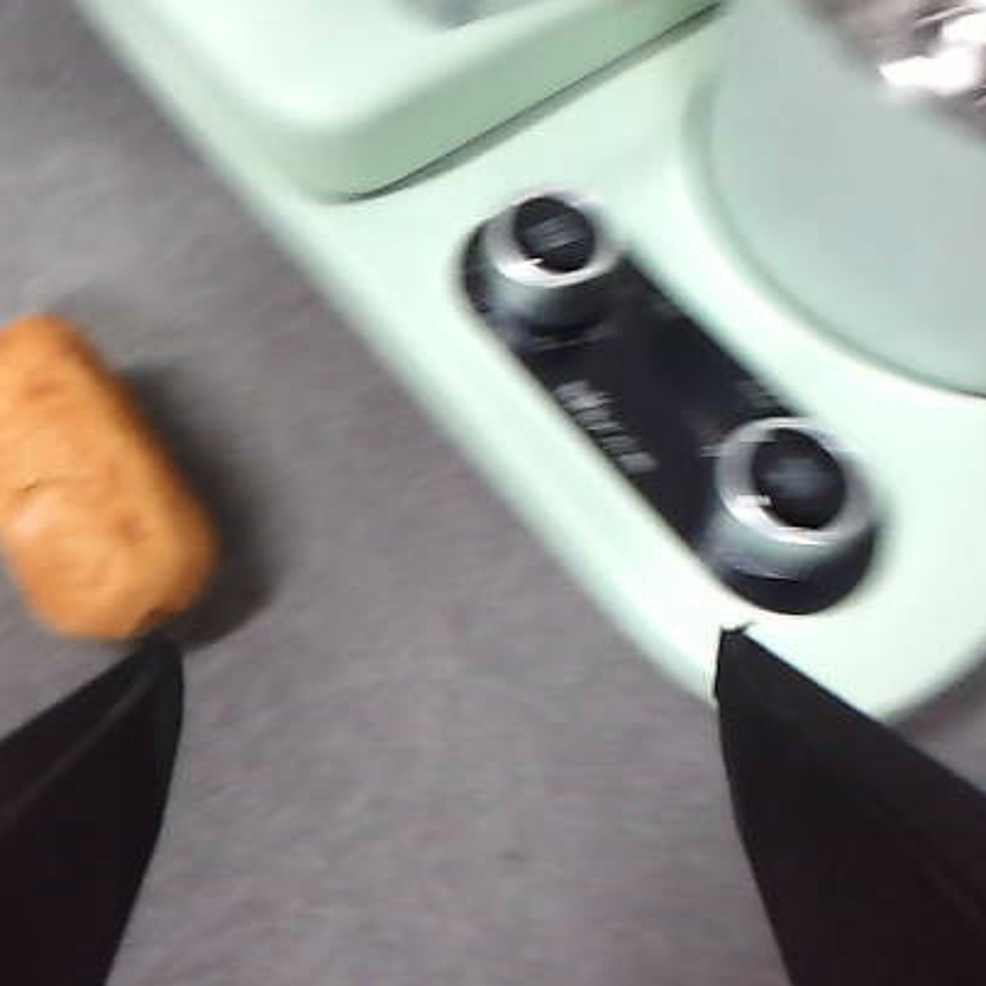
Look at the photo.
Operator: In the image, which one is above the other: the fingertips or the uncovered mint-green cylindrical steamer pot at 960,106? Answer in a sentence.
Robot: The uncovered mint-green cylindrical steamer pot at 960,106 appears above the fingertips in the image.
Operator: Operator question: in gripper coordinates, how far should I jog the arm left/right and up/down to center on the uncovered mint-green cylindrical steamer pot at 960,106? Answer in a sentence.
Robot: To line the gripper up with the uncovered mint-green cylindrical steamer pot at 960,106 in its own frame, it should move 10.3 centimetres right and 4.8 centimetres up.
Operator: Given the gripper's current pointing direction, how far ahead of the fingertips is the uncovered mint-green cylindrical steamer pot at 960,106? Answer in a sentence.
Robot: In the gripper's forward direction, the gap from the tips to the uncovered mint-green cylindrical steamer pot at 960,106 measures 12.7 centimetres.
